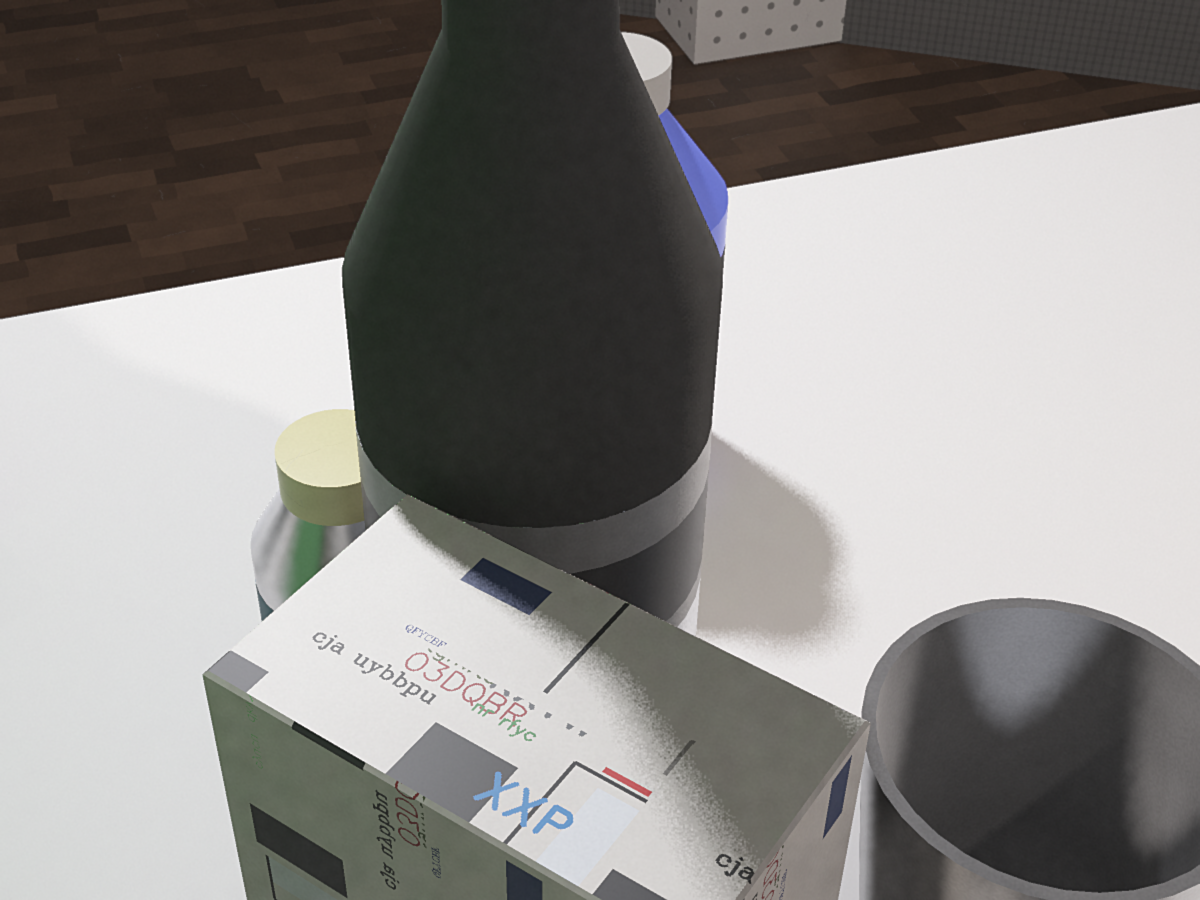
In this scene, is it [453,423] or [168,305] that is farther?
[168,305]

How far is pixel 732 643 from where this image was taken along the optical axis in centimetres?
52.0

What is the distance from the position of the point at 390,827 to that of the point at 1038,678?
16.8 centimetres

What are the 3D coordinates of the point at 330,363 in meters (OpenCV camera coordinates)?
(-0.097, -0.031, 0.620)

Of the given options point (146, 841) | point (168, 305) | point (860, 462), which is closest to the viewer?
point (146, 841)

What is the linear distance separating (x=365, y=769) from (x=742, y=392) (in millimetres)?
347

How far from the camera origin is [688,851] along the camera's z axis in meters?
0.27

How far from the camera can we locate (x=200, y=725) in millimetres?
492

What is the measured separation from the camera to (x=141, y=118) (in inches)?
93.29

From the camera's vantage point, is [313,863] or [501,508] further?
[501,508]

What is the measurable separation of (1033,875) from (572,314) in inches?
7.97

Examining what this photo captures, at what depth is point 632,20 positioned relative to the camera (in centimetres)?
261.4

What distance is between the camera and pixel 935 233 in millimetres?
690

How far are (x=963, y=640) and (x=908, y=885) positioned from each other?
6.0cm

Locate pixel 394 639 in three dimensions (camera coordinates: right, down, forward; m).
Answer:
(-0.036, 0.034, 0.305)

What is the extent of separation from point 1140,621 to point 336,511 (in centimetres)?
25.7

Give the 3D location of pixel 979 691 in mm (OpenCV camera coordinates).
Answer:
(86, 55, 392)

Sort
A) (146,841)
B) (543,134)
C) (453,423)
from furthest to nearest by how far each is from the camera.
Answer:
(146,841) > (453,423) > (543,134)

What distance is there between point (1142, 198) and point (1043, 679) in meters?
0.38

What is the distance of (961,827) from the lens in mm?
418

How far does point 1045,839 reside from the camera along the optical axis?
1.361ft

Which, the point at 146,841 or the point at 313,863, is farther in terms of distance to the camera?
the point at 146,841

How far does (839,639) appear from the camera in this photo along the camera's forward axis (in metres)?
0.52
